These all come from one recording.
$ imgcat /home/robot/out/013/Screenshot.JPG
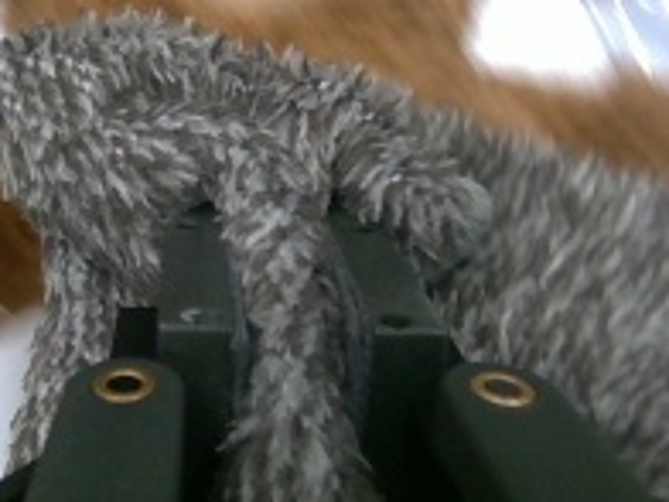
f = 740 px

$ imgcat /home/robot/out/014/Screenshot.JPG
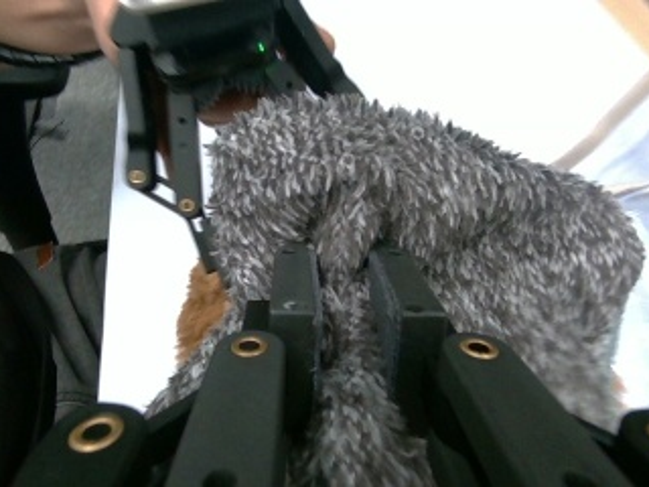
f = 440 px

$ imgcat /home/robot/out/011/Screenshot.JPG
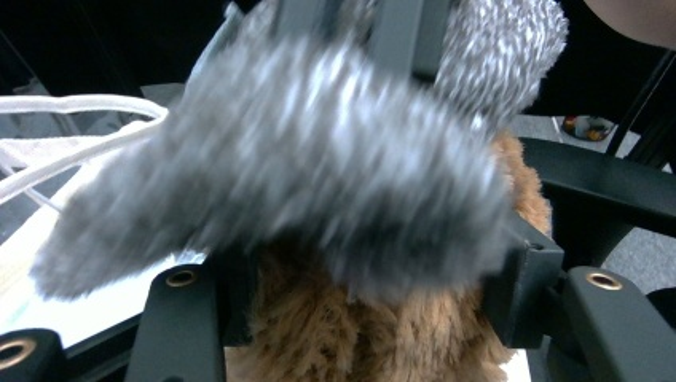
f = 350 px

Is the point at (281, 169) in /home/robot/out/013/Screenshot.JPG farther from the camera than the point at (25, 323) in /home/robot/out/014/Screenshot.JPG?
nope
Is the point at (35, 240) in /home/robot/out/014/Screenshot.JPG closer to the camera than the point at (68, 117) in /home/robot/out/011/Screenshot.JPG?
nope
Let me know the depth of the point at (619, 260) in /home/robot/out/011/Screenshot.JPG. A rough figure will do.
1056 millimetres
